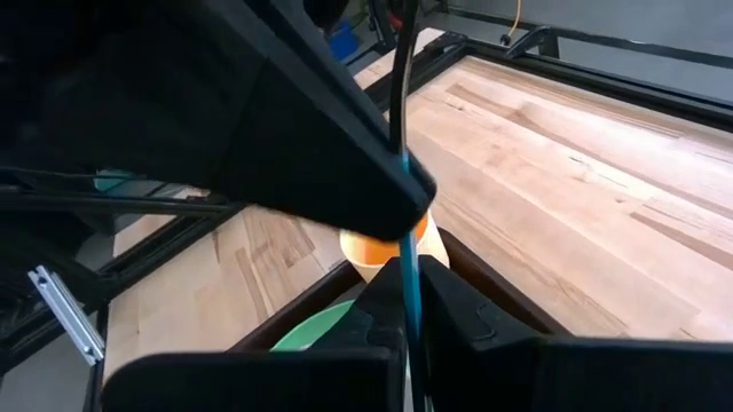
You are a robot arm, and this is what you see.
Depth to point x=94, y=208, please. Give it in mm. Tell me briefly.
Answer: About 501mm from the camera.
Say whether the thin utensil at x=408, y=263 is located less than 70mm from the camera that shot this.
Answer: No
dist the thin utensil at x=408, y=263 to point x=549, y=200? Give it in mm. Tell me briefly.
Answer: roughly 358mm
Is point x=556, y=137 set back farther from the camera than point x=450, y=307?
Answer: Yes
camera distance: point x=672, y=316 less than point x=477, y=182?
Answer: Yes
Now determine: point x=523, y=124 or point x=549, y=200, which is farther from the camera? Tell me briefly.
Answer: Probably point x=523, y=124.
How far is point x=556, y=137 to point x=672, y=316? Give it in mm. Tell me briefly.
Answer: The distance is about 238mm.
